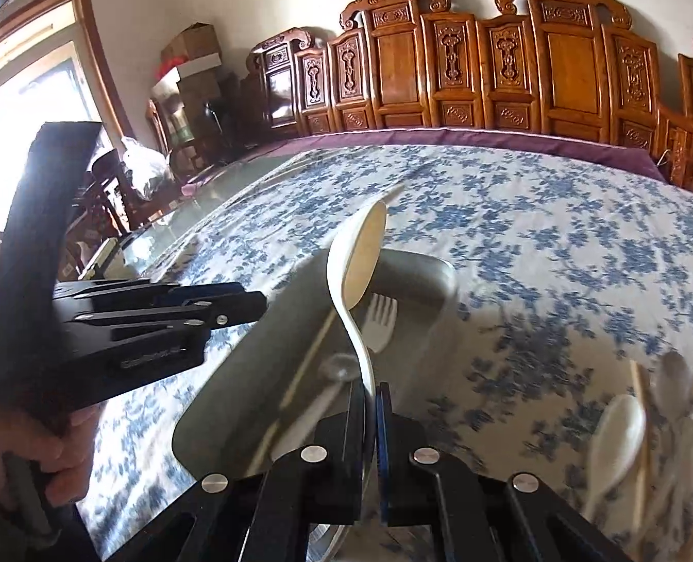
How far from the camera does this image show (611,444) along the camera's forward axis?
12.4 cm

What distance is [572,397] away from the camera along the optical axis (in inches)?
6.31

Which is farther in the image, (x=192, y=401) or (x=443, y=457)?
(x=192, y=401)

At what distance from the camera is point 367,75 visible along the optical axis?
1.193m

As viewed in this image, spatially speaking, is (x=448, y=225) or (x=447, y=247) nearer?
(x=447, y=247)

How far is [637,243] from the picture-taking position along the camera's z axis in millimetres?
244

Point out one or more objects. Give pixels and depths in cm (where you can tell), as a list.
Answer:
- white spoon [618,430]: 12.3 cm
- metal spoon [672,373]
- tray [248,394]: 21.2 cm
- white rice paddle [358,260]: 14.4 cm

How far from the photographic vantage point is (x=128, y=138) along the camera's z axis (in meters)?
1.550

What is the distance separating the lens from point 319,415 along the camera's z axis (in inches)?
8.10

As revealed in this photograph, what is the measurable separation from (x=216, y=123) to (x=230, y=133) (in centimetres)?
11.0

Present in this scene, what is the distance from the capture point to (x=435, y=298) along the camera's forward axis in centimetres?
23.7

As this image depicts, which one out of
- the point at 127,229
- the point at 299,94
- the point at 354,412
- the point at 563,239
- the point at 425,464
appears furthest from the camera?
the point at 299,94

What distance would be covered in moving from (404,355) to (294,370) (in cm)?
8.7

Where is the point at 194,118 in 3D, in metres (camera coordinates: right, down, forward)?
(-0.907, -0.985, 1.553)

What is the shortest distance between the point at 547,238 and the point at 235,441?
349 millimetres

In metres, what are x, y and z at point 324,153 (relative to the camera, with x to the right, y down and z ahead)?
(-0.054, -0.302, 0.706)

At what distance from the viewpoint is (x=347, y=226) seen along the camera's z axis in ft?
0.502

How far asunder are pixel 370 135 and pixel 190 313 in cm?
124.6
